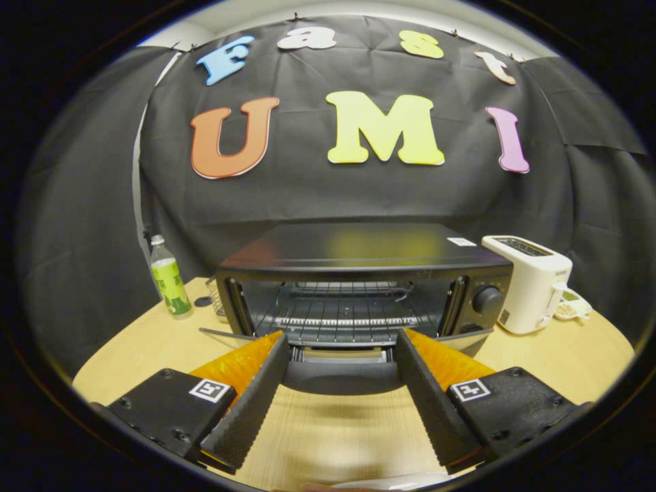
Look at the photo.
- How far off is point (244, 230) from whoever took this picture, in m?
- The camera depth at point (244, 230) is 0.609 meters.
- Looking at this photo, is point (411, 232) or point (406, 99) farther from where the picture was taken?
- Comparing point (406, 99) and point (411, 232), the more distant object is point (406, 99).
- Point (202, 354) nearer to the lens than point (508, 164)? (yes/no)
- Yes.
